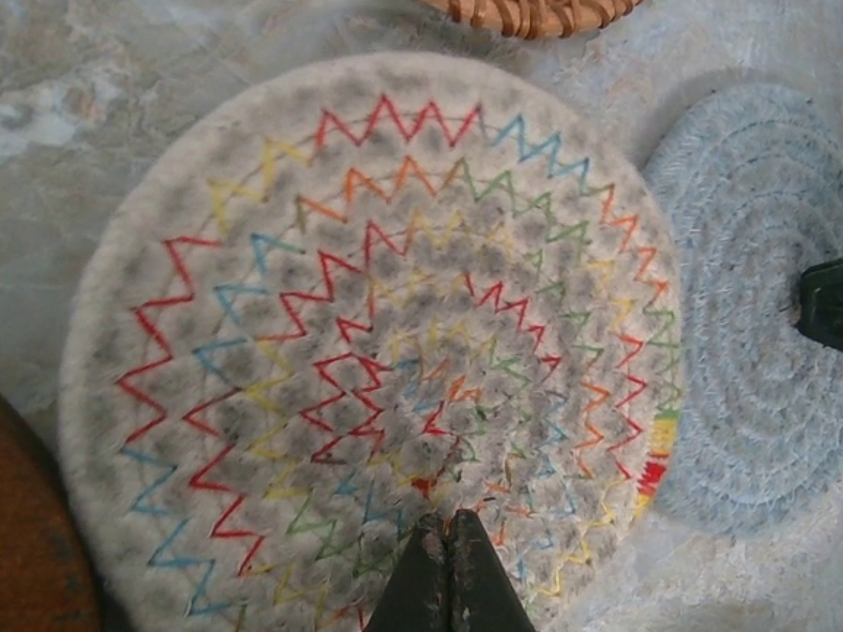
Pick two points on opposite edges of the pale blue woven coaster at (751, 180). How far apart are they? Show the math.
True size ≈ 10.9 cm
Edge pixels: (754, 85), (768, 525)
Size in pixels = √((768 - 754)² + (525 - 85)²) = 440 px
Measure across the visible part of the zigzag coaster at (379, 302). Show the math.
True size ≈ 10.1 cm
Edge pixels: (63, 447), (675, 275)
Size in pixels = √((675 - 63)² + (447 - 275)²) = 636 px
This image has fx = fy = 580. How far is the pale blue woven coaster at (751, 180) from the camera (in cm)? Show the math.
Distance from the camera = focal length × true size / size in pixels = 580 × 10.9 / 440 = 14.4 cm
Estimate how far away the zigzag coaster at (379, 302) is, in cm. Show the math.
Distance from the camera = focal length × true size / size in pixels = 580 × 10.1 / 636 = 9.2 cm
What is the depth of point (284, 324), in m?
0.080
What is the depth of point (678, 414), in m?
0.114
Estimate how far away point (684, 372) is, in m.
0.124
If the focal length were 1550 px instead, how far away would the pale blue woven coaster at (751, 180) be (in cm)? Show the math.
Distance from the camera = focal length × true size / size in pixels = 1550 × 10.9 / 440 = 38.4 cm
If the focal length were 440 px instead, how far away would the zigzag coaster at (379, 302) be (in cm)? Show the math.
Distance from the camera = focal length × true size / size in pixels = 440 × 10.1 / 636 = 7.0 cm
